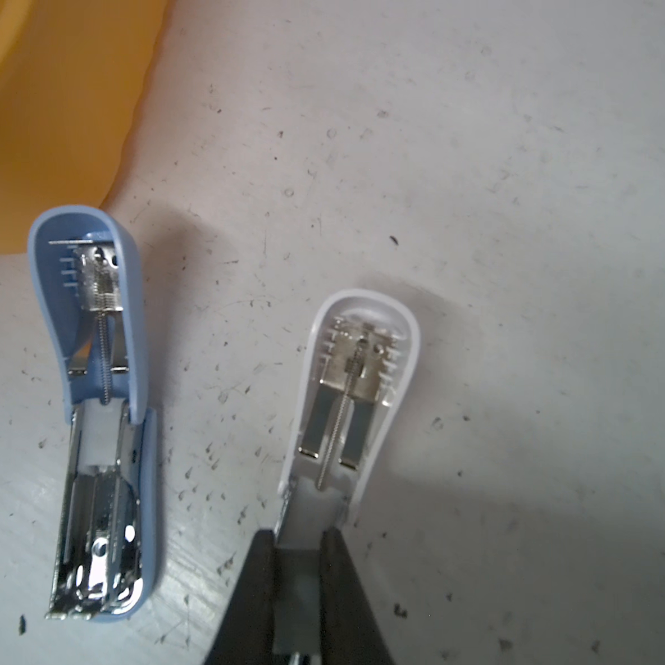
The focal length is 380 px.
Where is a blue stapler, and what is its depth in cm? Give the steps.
Pixel: (83, 254)
Edges: (85, 206), (107, 617)
Apparent size = sqrt((107 - 85)^2 + (617 - 206)^2) = 412 px
Actual size: about 10.9 cm
Depth = focal length * actual size / apparent size = 380 * 10.9 / 412 = 10.1 cm
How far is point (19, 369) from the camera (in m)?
0.136
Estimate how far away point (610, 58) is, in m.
0.151
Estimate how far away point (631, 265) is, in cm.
13.2
